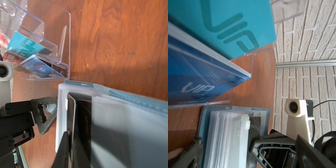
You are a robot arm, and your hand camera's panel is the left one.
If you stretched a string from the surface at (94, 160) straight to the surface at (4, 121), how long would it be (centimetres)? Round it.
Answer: 14cm
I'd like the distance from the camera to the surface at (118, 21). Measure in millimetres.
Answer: 102mm
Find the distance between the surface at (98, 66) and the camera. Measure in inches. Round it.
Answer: 5in
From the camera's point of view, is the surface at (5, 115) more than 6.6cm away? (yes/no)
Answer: yes
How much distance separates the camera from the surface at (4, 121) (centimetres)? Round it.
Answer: 14cm
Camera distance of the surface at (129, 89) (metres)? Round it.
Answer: 0.10m
